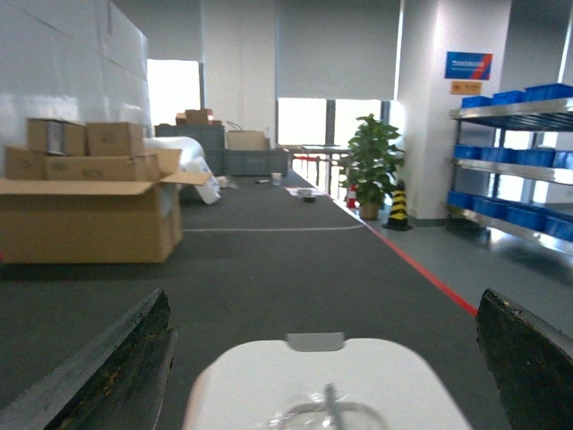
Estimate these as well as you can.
The 3D distance between the long dark belt @ column 269, row 269 and the surface at column 321, row 367 comes to 71 cm.
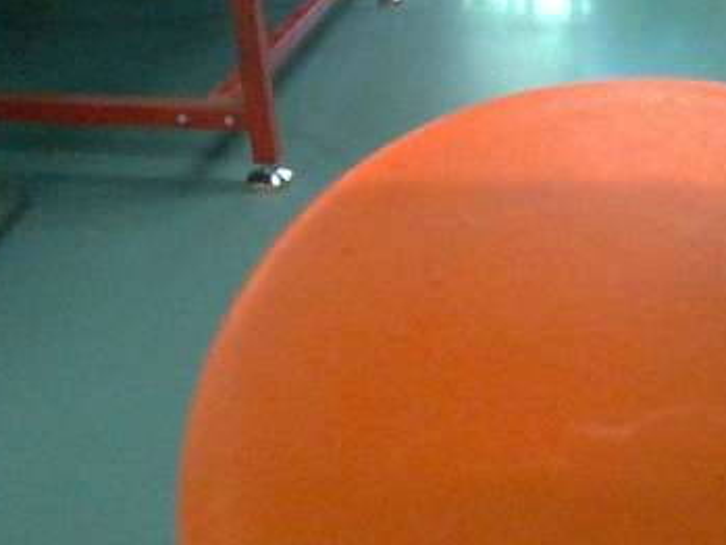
The 3D distance between the surface at column 691, row 127 and the orange dome @ column 683, row 437 comes to 4 cm.
